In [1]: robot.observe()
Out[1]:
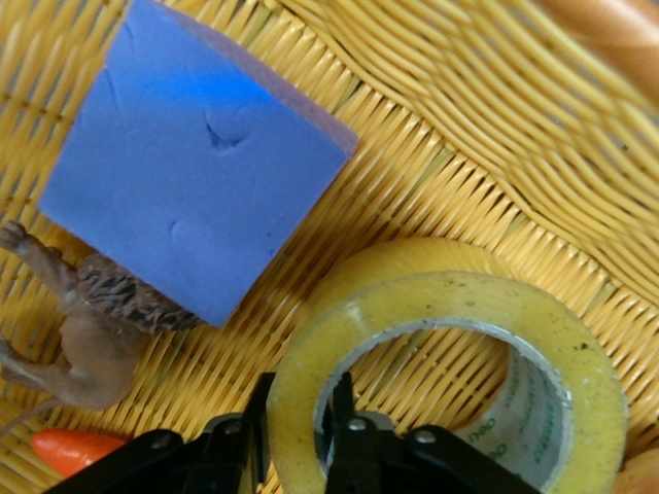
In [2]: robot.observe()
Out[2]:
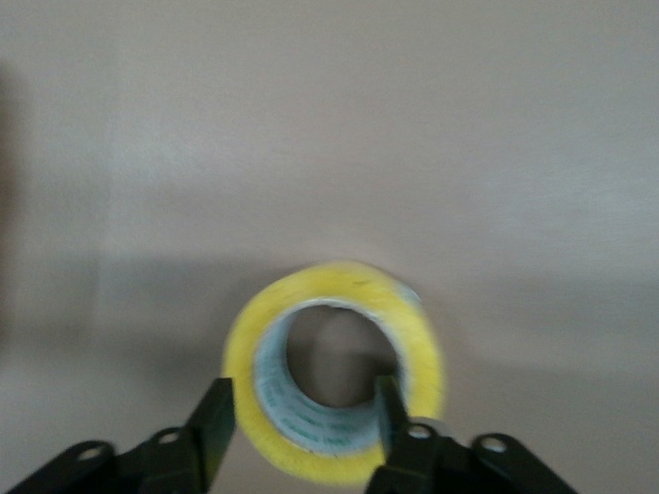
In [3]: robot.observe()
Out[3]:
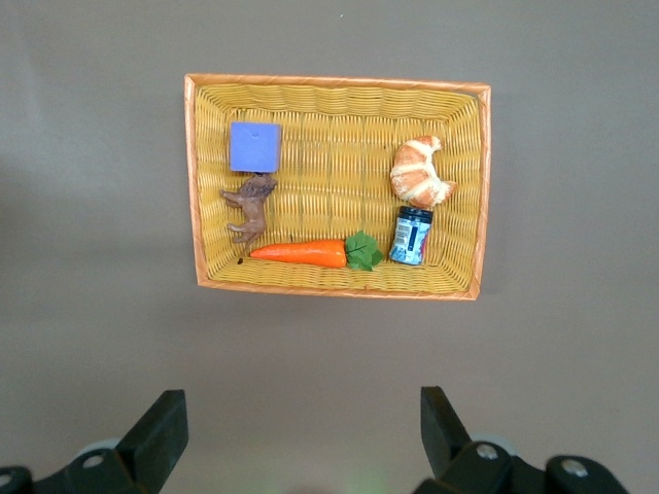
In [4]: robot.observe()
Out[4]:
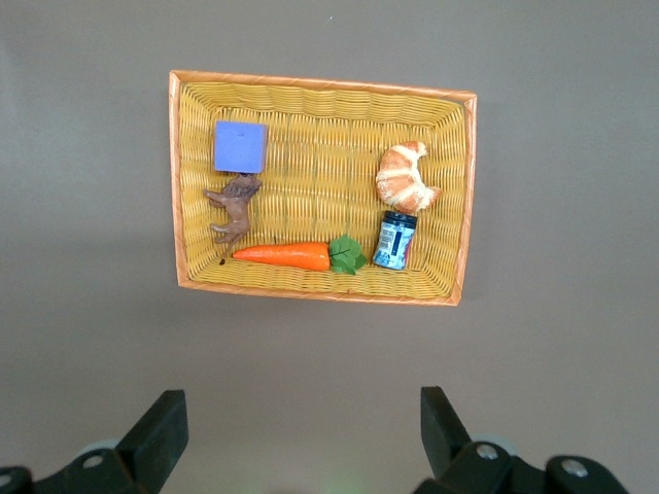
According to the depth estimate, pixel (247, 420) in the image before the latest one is 64 cm from the camera.
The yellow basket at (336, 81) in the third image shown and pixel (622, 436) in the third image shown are 70 cm apart.
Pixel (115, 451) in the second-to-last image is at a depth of 11 cm.
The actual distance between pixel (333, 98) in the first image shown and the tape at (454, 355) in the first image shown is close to 11 cm.
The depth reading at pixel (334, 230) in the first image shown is 15 cm.
